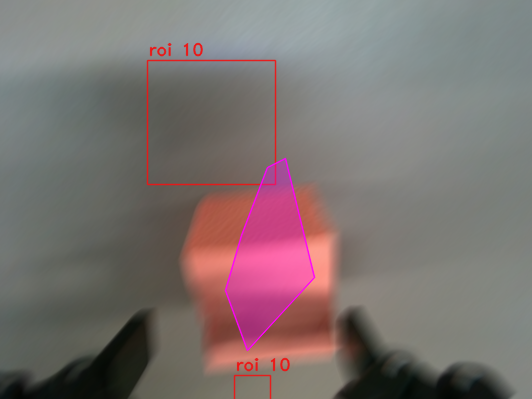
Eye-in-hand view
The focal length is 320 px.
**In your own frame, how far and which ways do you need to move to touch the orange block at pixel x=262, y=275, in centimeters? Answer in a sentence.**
Seen from the gripper's frame, the fingertips reach the orange block at pixel x=262, y=275 by moving 0.8 centimetres right, 3.2 centimetres up and 2.7 centimetres back.

